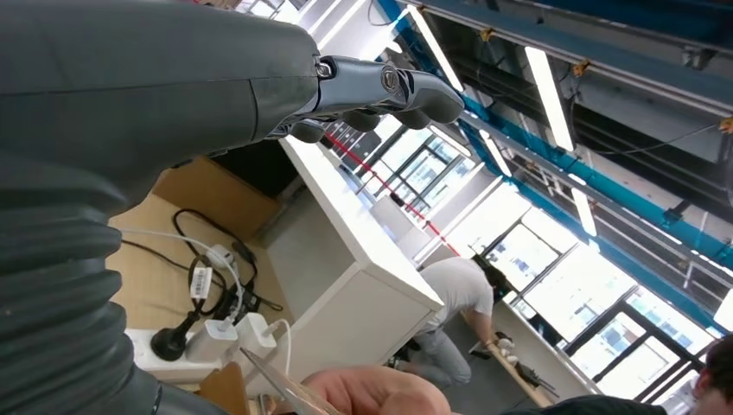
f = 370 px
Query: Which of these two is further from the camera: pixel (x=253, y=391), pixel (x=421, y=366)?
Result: pixel (x=421, y=366)
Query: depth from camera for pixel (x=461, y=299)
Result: about 6.9 feet
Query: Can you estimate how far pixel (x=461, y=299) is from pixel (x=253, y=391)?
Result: about 5.8 feet
